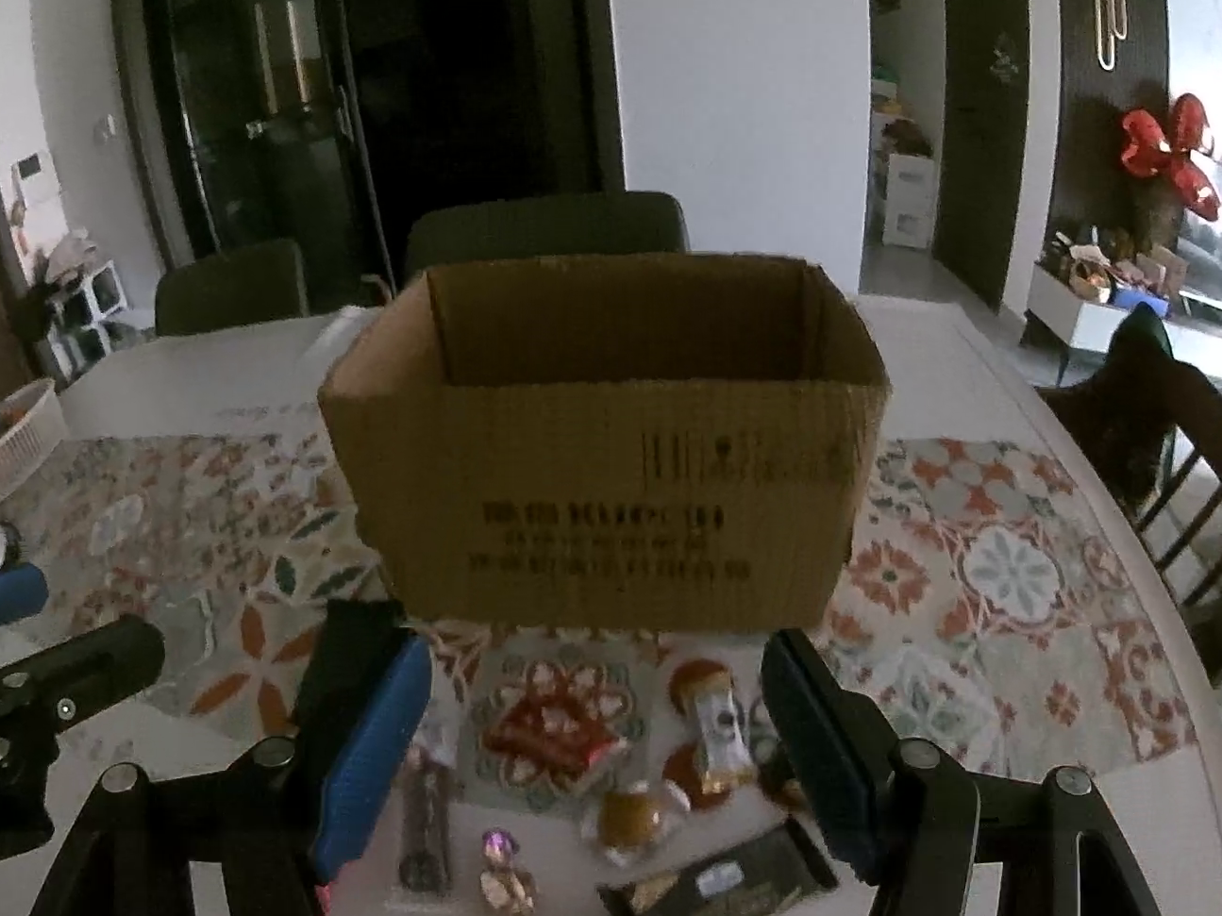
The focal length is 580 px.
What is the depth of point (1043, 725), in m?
0.21
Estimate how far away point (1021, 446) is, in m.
0.39
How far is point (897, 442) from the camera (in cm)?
40.2
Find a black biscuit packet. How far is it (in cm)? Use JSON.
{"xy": [674, 910], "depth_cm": 17.1}
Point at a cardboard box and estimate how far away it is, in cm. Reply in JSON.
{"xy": [647, 438], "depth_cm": 21.3}
